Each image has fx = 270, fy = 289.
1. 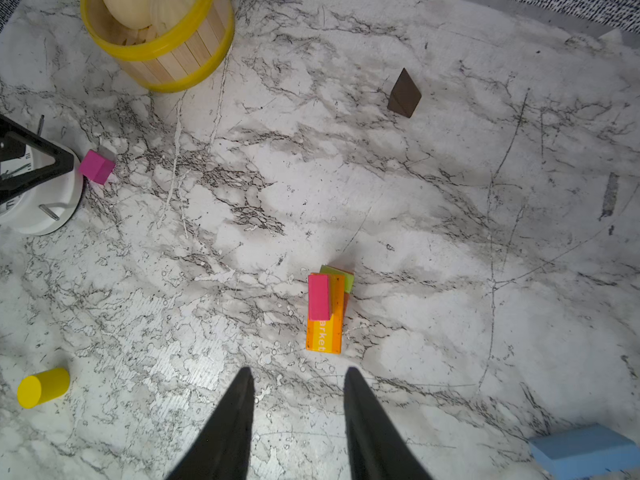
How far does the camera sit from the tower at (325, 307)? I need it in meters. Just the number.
0.191
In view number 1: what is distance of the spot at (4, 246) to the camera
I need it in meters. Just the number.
0.318
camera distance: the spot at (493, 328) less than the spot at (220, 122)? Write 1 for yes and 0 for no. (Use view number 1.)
1
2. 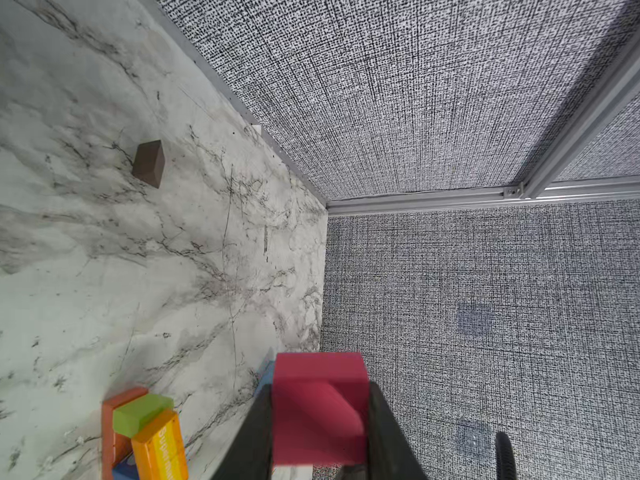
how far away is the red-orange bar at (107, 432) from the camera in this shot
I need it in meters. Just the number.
0.204
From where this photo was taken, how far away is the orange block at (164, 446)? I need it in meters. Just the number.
0.192
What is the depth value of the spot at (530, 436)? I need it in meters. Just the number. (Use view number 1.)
0.252
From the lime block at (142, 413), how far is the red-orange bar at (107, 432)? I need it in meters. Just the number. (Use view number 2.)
0.038
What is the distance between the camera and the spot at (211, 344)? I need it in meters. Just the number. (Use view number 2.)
0.316
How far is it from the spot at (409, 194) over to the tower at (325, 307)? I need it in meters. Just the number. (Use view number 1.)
0.159
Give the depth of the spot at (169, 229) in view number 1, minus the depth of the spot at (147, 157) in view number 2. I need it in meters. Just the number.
0.069
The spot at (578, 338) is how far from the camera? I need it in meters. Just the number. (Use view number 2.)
0.546
